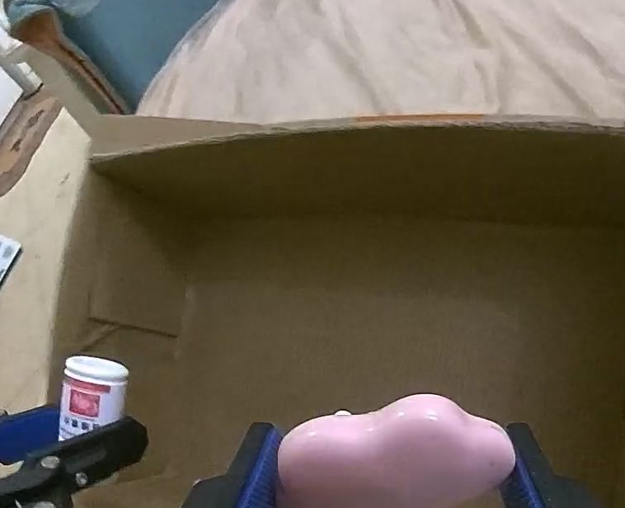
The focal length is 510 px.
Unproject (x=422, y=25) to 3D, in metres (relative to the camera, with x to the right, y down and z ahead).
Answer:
(0.112, -0.254, 0.511)

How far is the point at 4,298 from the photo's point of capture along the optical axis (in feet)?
4.57

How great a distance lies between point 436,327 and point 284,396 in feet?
0.32

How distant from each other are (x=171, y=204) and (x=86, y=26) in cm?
34.7

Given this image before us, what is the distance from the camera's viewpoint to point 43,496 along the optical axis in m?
0.12

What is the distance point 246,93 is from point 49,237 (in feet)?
3.96

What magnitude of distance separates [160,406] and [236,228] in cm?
12.5

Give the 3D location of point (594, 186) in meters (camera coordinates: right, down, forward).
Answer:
(0.113, -0.030, 0.183)

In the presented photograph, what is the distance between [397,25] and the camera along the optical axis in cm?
52.6

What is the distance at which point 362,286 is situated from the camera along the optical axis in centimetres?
27.9

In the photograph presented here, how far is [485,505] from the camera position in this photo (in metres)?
0.22

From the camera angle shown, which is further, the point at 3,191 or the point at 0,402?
the point at 3,191

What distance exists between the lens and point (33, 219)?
5.138 ft

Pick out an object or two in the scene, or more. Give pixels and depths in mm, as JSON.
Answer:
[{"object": "bottle", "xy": [94, 392], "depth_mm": 174}, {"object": "glossy pink charm", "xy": [397, 466], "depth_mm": 88}]

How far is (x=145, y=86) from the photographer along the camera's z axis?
60.1cm

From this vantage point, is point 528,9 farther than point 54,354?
Yes

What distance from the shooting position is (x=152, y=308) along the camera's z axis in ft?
1.00

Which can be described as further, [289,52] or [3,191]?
[3,191]
